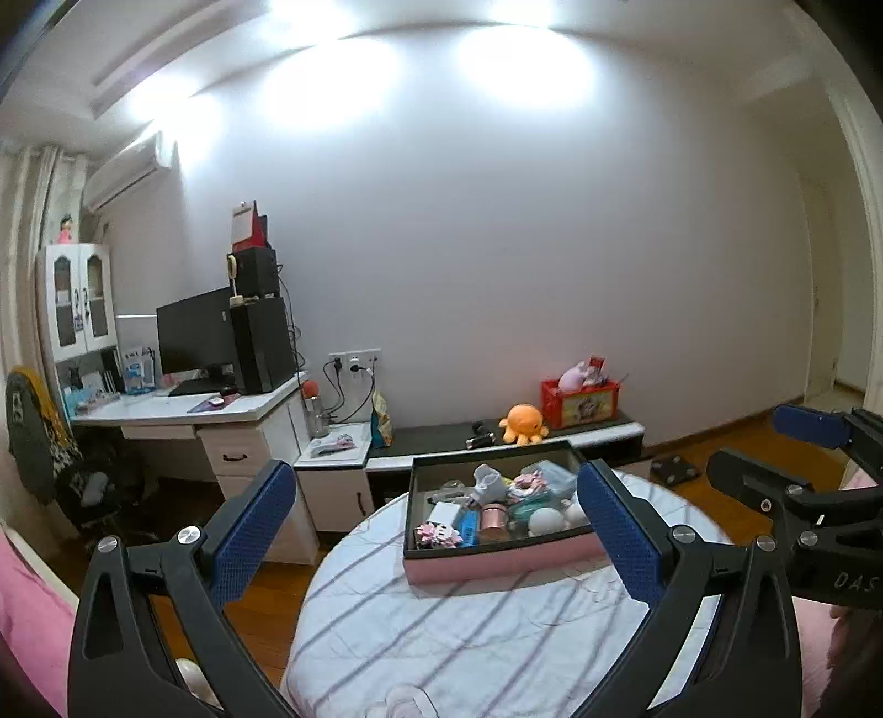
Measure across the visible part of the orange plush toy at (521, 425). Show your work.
Physical size ≈ 15.7 cm
Edge pixels: (505, 430), (543, 419)
Size in pixels = √((543 - 505)² + (430 - 419)²) = 40 px
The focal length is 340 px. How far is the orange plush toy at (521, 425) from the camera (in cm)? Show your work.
Distance = focal length × physical size / size in pixels = 340 × 15.7 / 40 = 133.4 cm
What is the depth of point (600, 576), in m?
0.31
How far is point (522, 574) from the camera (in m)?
0.35
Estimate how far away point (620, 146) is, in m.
1.32
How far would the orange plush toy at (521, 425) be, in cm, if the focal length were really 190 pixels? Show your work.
Distance = focal length × physical size / size in pixels = 190 × 15.7 / 40 = 74.6 cm
